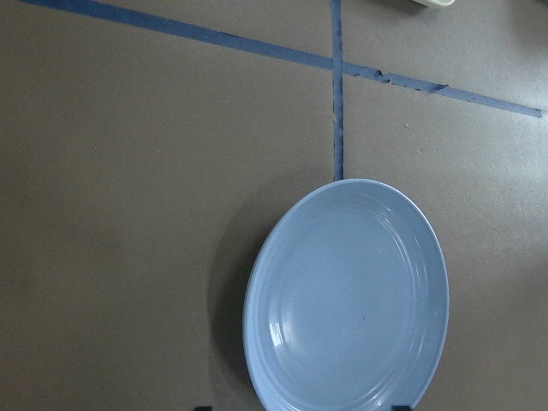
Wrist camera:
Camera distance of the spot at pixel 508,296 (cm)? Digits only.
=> 43.6
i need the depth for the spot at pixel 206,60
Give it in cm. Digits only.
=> 26.9
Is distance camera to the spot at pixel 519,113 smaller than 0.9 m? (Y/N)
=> Y
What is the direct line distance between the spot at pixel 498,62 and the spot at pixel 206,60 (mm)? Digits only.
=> 346
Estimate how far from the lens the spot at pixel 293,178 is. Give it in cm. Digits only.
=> 30.1
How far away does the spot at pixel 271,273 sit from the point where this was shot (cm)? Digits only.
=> 27.6
